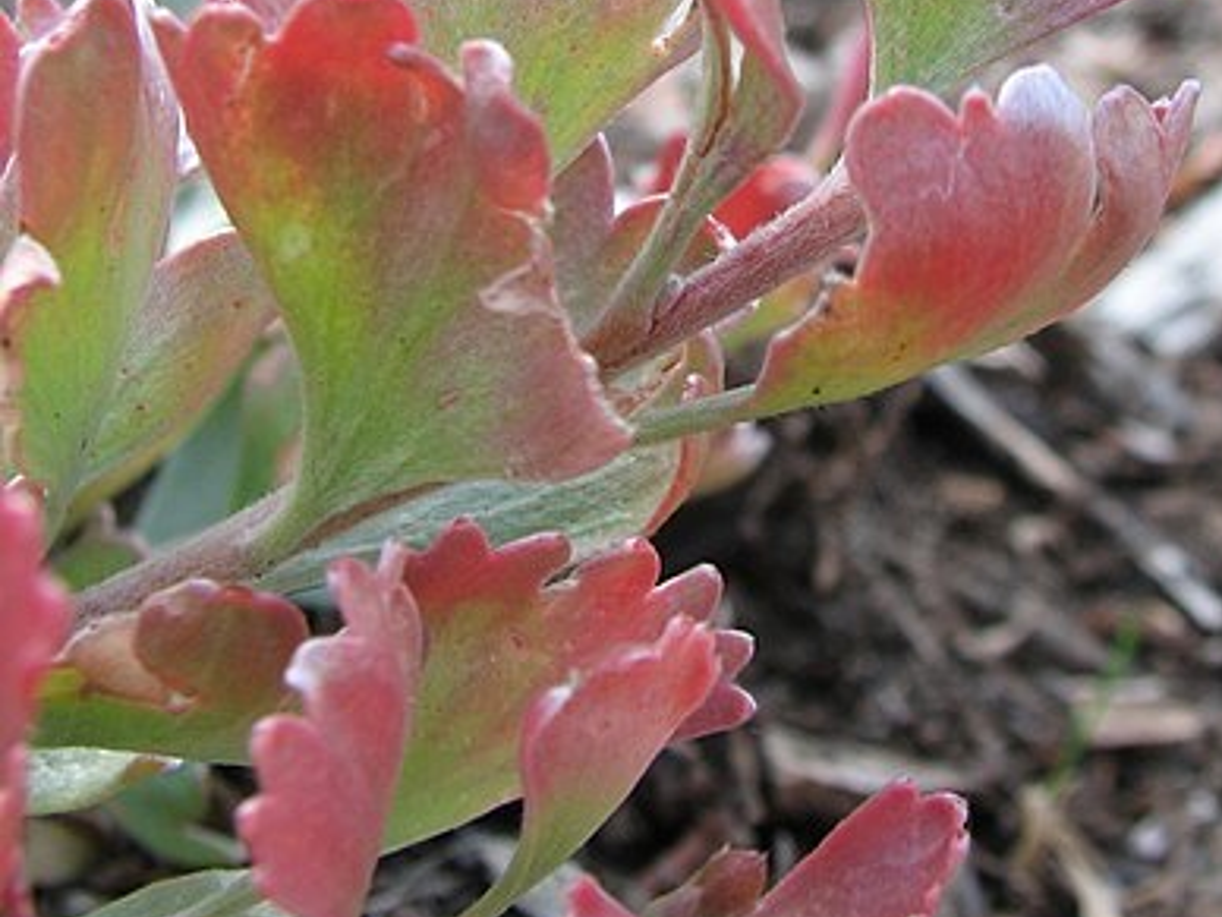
The plant stem seen at column 751, row 269 — how wide is it in reality? I need it in centimeters. Reply in plain English.
Probably around 0.3 centimetres.
How far back from the lens is the plant stem seen at column 751, row 269? I need it in centimeters. Reply in plain English.
Around 19.9 centimetres.
Can you measure the twig seen at column 1084, row 499 to the plant stem seen at column 751, row 269? I need it in centimeters. Reply in plain English.
Estimated: 14.4 centimetres.
Tell me which of the twig seen at column 1084, row 499 and the green leaf seen at column 395, row 247 is more distant from the lens. Reply in plain English.
The twig, by depth.
